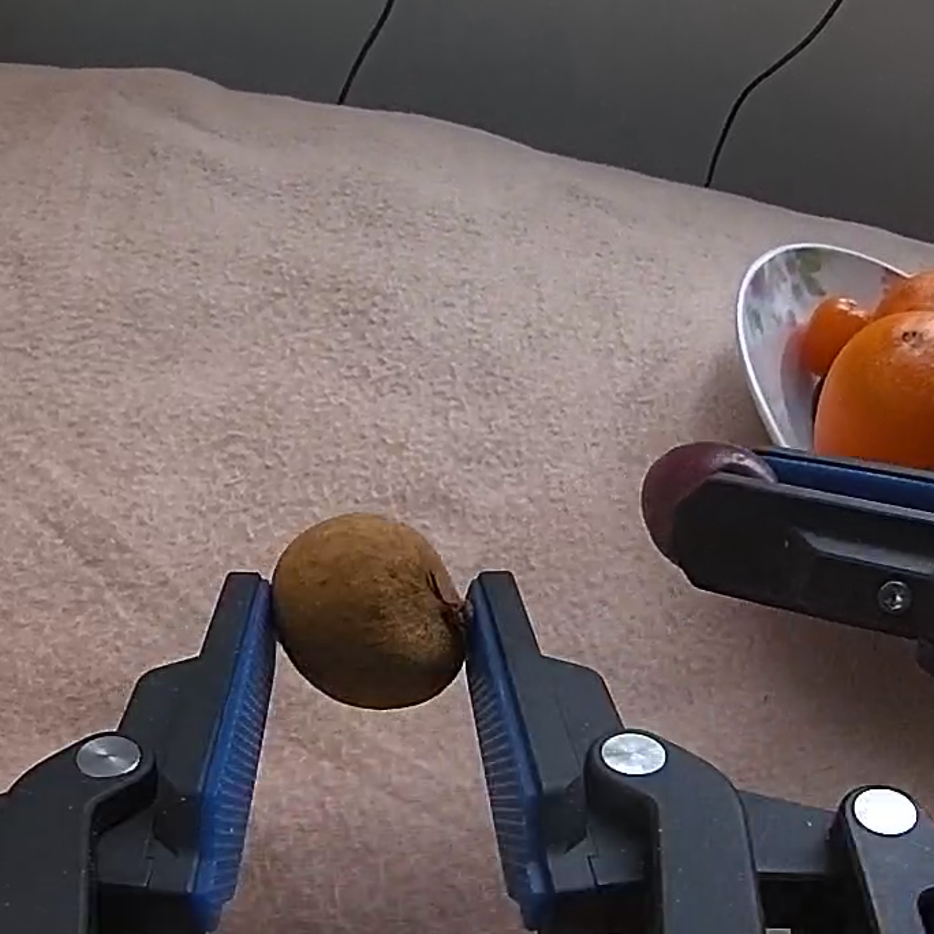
Distance of the small yellow-brown fruit at column 368, row 609 from the lens, in meters?
Answer:
0.11
Does the small yellow-brown fruit at column 368, row 609 fit in 0.012 metres of space side to side?
Answer:
Nope
Checking: how far is the small yellow-brown fruit at column 368, row 609 from the small dark purple fruit at column 694, row 462, in meters?
Answer:
0.06
From where this photo was taken, how far away is the small dark purple fruit at column 694, row 462, in meters?
Answer:
0.13
